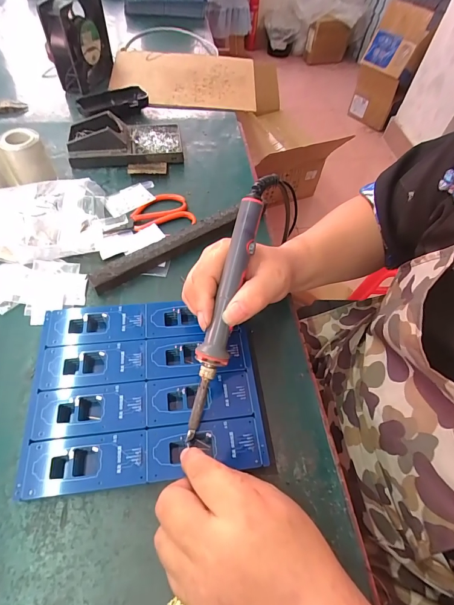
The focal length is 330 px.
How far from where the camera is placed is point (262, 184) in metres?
0.275

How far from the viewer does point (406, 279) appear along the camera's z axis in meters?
0.319

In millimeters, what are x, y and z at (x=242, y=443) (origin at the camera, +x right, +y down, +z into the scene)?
(13, 117, 278)

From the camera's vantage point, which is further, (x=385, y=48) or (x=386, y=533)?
(x=385, y=48)

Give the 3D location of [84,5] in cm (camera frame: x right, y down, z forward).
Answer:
(-24.0, -50.0, 56.4)

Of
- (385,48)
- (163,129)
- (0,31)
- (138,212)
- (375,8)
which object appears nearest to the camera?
(138,212)

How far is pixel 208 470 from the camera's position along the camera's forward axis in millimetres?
218

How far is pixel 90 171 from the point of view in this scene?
47.9 cm

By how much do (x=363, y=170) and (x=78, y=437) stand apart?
84.01 inches

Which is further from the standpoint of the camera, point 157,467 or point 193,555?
point 157,467

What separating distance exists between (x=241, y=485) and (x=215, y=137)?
0.489 metres

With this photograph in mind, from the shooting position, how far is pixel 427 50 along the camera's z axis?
1.583 m

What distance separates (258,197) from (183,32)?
73.1cm

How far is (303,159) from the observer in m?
1.360

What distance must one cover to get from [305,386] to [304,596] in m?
0.164

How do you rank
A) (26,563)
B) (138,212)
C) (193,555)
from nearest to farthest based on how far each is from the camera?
(193,555) < (26,563) < (138,212)

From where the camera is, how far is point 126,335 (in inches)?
12.73

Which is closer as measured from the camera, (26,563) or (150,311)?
(26,563)

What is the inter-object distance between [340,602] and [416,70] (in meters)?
2.154

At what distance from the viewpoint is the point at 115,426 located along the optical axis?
0.911ft

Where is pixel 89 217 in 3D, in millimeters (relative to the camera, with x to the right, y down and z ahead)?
(-175, -109, 426)

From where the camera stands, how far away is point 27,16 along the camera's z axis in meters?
0.953

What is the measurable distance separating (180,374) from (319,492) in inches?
6.02
